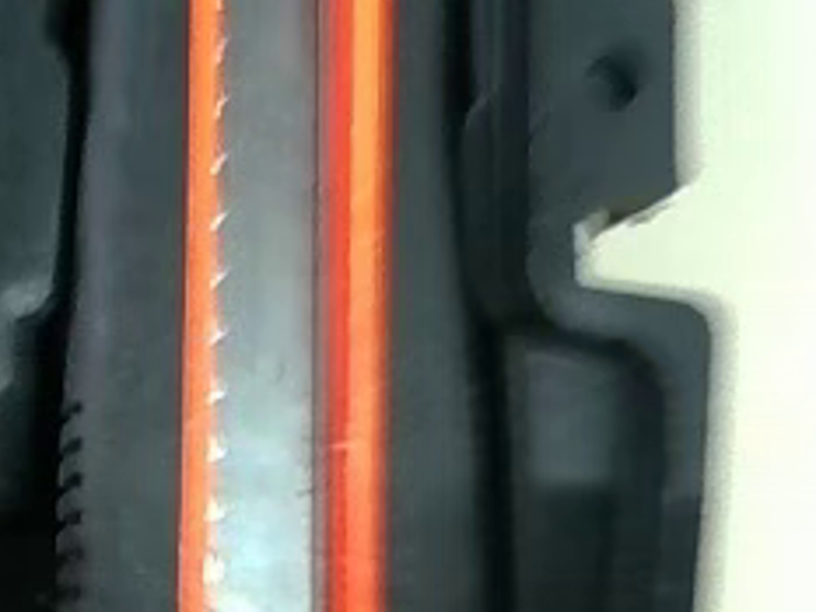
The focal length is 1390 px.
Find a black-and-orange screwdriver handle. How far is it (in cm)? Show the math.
Pixel: (408, 540)
Edge pixels: (329, 461), (483, 461)
Span in the image = 483 − 329 = 154 px
Actual span ≈ 1.3 cm
Distance from the camera = focal length × actual span / span in the image = 1390 × 1.3 / 154 = 11.7 cm
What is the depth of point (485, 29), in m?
0.117
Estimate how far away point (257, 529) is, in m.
0.111
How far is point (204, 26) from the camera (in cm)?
11.0
